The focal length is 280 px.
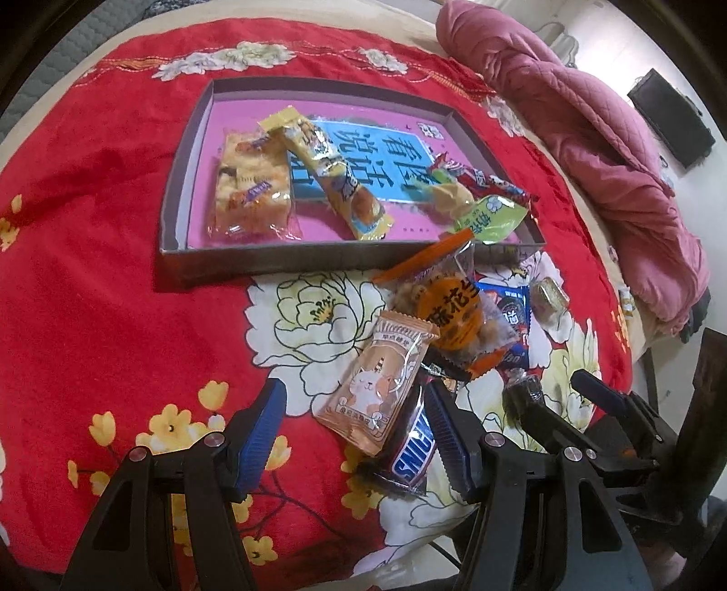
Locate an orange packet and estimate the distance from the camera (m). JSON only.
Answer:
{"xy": [450, 314], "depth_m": 0.156}

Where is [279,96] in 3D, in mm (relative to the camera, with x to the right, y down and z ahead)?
(-84, -231, 227)

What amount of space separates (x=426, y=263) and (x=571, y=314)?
7.71 inches

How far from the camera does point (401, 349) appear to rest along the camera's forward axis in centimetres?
14.6

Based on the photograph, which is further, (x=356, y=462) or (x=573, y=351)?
(x=573, y=351)

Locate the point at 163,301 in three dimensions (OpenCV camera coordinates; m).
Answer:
(-0.109, -0.006, 0.131)

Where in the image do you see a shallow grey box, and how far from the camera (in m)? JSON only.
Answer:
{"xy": [272, 259], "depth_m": 0.145}

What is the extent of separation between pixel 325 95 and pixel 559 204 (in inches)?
15.37

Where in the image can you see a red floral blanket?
(90, 296)

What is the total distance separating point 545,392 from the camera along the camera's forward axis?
190 millimetres

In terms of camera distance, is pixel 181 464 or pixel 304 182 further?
pixel 304 182

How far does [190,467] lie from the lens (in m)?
0.059

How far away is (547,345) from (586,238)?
12.26 inches

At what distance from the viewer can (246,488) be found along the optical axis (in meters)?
0.066

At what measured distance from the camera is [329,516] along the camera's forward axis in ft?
0.368

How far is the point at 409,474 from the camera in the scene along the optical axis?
12.7 cm

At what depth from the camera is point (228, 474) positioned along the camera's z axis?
2.50 inches

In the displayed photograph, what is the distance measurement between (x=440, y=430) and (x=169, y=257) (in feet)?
0.480

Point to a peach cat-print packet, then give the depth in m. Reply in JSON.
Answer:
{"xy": [377, 387], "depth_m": 0.135}

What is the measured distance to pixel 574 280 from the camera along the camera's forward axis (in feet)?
0.851
